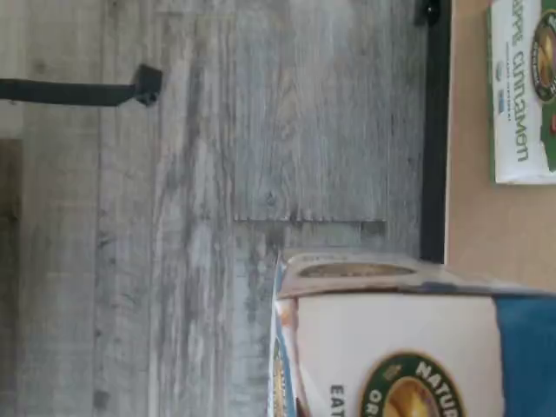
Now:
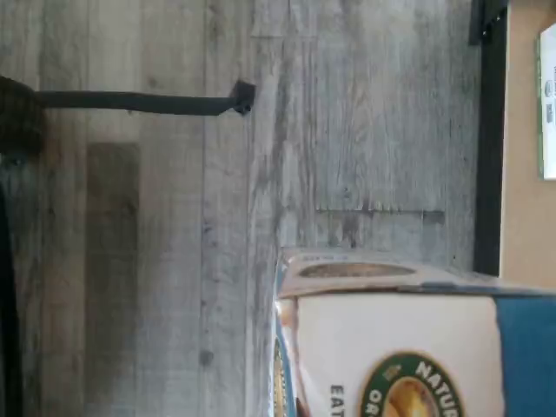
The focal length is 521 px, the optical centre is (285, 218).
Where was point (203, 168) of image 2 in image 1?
[99, 170]
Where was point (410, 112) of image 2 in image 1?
[346, 104]
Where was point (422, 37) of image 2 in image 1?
[360, 16]
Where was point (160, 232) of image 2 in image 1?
[46, 246]
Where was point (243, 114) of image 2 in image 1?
[148, 105]
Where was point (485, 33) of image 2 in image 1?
[430, 10]
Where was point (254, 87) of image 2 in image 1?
[161, 73]
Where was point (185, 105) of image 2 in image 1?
[78, 94]
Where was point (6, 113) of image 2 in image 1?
out of view
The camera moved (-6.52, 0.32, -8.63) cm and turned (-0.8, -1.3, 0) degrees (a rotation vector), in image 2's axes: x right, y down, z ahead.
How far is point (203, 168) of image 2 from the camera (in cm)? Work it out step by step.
In image 1: (99, 170)
Lens distortion: small
With the camera's turn undone = (99, 170) rotated by (0.8, 1.3, 0) degrees = (112, 163)
Shift in x = 112 - 203 = -91 px
Pixels from centre = 112 - 285 = -173 px
Depth = (focal length · move right - pixels from centre · move ahead) / shift = (521 · (-6.52) - (-173) · (-8.63)) / (-91) = (-3396.92 - 1492.99) / (-91) = -4889.91 / (-91) = 53.7 cm
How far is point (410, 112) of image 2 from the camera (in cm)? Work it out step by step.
In image 1: (346, 104)
Lens distortion: small
With the camera's turn undone = (346, 104) rotated by (0.8, 1.3, 0) degrees = (358, 96)
Shift in x = 358 - 410 = -52 px
Pixels from centre = 358 - 285 = 73 px
Depth = (focal length · move right - pixels from centre · move ahead) / shift = (521 · (-6.52) - 73 · (-8.63)) / (-52) = (-3396.92 - (-629.99)) / (-52) = -2766.93 / (-52) = 53.2 cm
